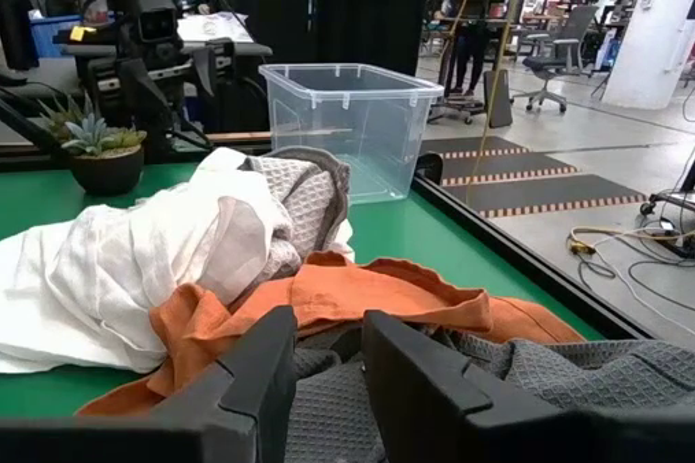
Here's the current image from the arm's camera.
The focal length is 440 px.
[request] To get the dark grey waffle towel seen at (607,374) more centred, should the arm rotate the camera a bit left?
[reply] No.
[request] To tow the white cloth seen at (39,306) toward the nearer side edge of the picture, do you pull it left?
[reply] Yes.
